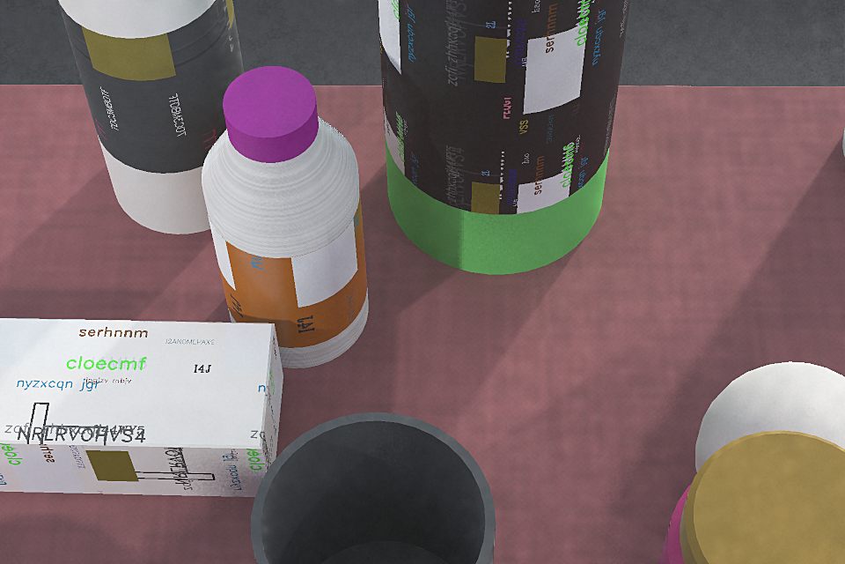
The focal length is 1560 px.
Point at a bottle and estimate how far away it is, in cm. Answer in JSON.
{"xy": [287, 218], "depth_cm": 51.5}
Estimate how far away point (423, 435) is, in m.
0.47
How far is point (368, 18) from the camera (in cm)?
164.2
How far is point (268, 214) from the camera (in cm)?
51.5
